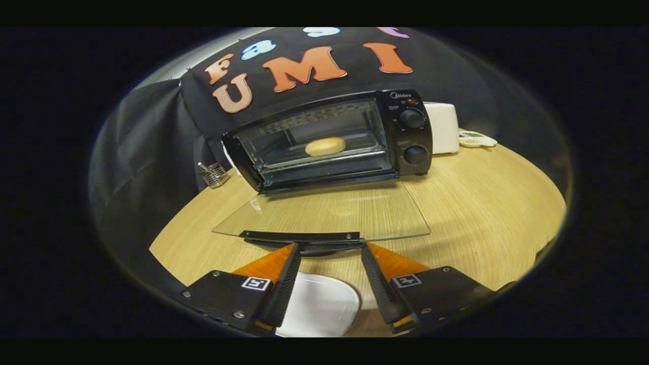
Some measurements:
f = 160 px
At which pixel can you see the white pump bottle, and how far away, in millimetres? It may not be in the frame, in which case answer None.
None

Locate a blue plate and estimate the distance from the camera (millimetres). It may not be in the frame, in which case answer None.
None

Point to a white appliance, then give the depth in millimetres. It may not be in the frame, in which case answer None.
443,126, 291 mm

What's the distance to the spot at pixel 244,193 from the camera position, in millimetres?
It's roughly 445 mm from the lens.

Is there a white plate in view?
Yes.

How far is the black handle bar from where the picture was taken, in millimetres? It may not be in the frame, in which case answer None.
Around 179 mm.

Judge whether the pale golden bun lies more than 160 mm away from the camera. It may not be in the frame, in which case answer None.
Yes.

